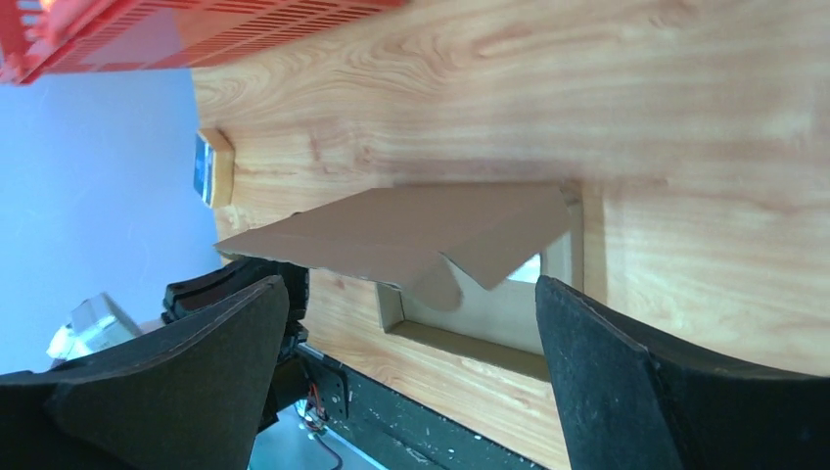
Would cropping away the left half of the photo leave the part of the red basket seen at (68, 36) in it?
No
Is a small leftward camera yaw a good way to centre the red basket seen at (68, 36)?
Yes
